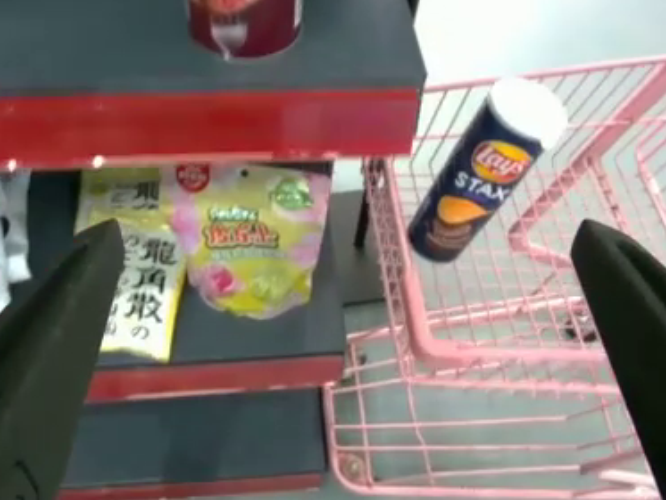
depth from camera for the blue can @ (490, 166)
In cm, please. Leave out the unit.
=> 53.3
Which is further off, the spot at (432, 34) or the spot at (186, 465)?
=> spot at (432, 34)
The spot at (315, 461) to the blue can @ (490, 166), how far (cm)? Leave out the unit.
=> 67.6
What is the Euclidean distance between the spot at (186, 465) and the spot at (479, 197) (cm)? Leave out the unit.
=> 71.5
